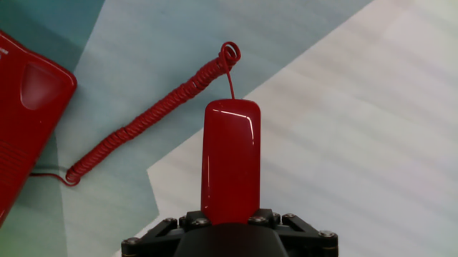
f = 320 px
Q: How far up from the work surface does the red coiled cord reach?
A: It stands 0.037 metres high.
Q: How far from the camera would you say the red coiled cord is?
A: About 0.287 metres from the camera.
